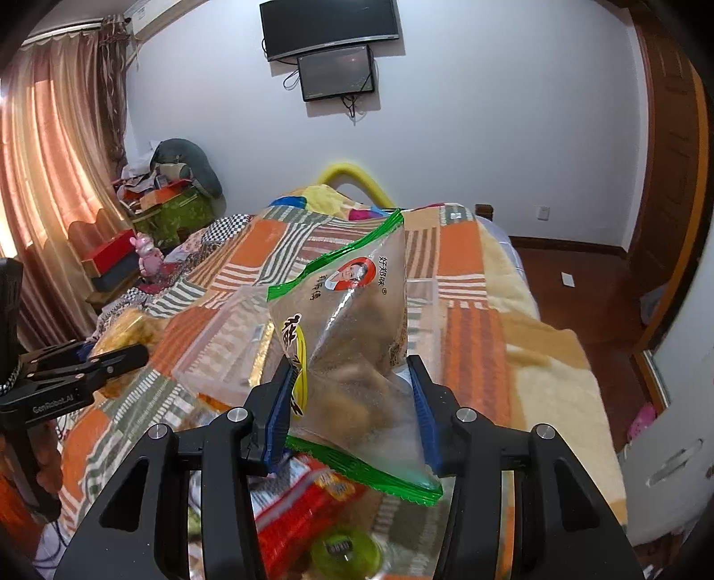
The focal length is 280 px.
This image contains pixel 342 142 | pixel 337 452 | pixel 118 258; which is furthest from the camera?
pixel 342 142

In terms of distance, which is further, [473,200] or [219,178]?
[219,178]

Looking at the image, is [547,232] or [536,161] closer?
[536,161]

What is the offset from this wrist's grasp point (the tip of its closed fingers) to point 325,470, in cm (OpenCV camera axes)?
(-1.7, 8.7, 3.8)

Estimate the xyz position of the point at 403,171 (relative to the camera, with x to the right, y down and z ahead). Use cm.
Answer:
(31.0, -69.7, 141.1)

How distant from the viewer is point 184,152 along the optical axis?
135.8 cm

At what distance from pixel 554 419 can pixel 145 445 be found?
11.03 inches

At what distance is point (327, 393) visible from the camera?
10.2cm

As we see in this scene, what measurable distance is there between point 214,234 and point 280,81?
3.166 ft

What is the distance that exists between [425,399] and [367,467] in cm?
4.0

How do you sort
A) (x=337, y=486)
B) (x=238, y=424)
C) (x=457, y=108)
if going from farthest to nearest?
(x=457, y=108), (x=337, y=486), (x=238, y=424)

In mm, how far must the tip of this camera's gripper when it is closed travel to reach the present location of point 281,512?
117

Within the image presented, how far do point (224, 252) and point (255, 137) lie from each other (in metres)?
1.094

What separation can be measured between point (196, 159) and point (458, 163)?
5.183 ft

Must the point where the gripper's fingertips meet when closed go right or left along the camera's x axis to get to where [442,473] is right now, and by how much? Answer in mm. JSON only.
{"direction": "right", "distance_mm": 26}

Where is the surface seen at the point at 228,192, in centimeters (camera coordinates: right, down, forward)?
(-81.2, -70.5, 165.1)

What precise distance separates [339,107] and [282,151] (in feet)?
1.414

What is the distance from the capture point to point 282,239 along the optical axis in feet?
2.349

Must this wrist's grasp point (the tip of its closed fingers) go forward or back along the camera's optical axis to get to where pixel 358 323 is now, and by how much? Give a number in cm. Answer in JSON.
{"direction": "back", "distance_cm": 2.1}

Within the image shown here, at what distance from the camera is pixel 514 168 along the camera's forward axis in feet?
4.057

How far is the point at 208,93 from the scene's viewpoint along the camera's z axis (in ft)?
3.997

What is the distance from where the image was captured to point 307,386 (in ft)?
0.331

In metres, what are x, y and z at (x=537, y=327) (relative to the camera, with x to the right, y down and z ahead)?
(0.232, 0.038, 0.279)

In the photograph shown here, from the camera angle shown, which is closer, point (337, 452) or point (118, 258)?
point (337, 452)

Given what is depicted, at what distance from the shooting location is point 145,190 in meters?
1.316

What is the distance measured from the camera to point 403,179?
1435 millimetres

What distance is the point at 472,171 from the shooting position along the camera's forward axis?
131.7 centimetres
